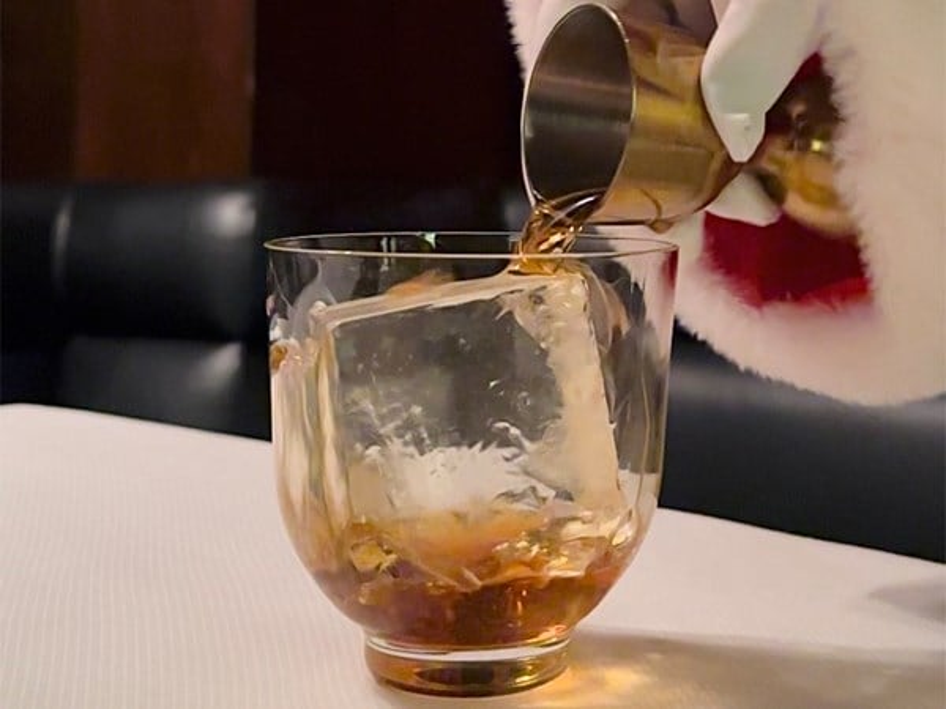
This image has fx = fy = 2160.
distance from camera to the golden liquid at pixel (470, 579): 446 mm
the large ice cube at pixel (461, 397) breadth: 58 mm
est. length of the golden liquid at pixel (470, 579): 64 mm
